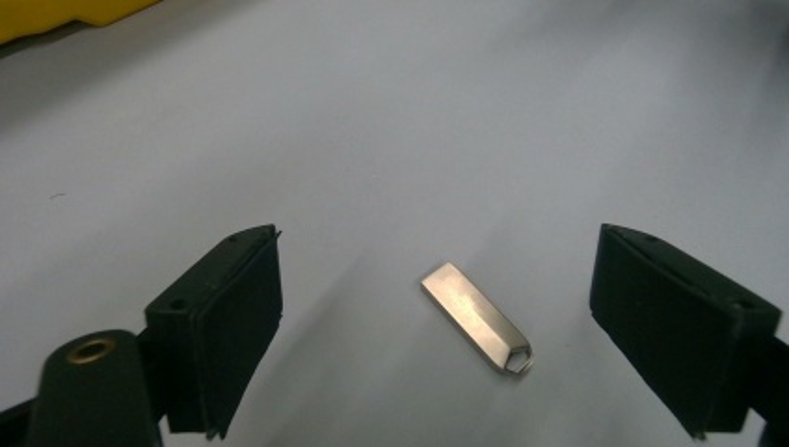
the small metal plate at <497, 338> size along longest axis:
39 mm
